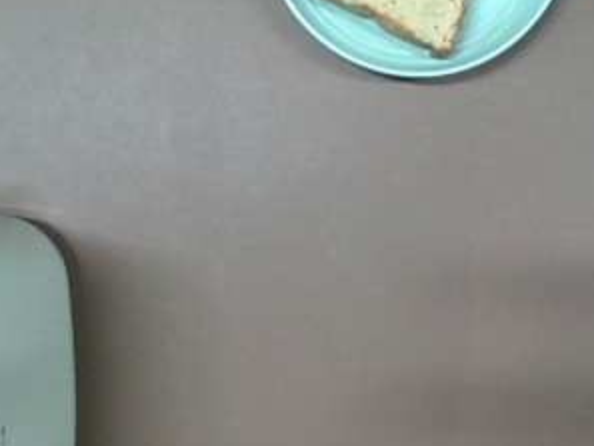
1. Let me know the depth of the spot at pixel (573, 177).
0.516 m
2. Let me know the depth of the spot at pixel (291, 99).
0.535 m
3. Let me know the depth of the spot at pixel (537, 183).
0.519 m
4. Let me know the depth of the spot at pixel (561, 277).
0.520 m
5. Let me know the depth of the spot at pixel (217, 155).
0.543 m
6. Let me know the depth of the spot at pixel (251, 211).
0.542 m
